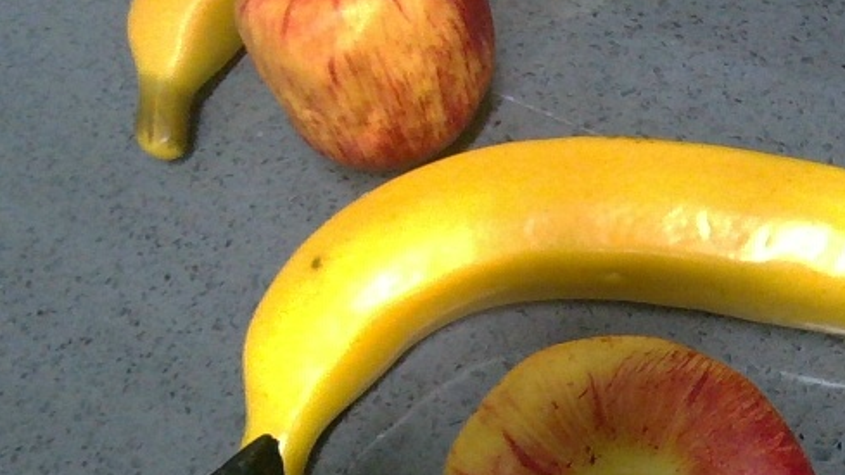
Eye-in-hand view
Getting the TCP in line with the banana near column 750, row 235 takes 47 mm to the right and 6 mm up.
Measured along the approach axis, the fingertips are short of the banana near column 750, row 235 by 59 mm.
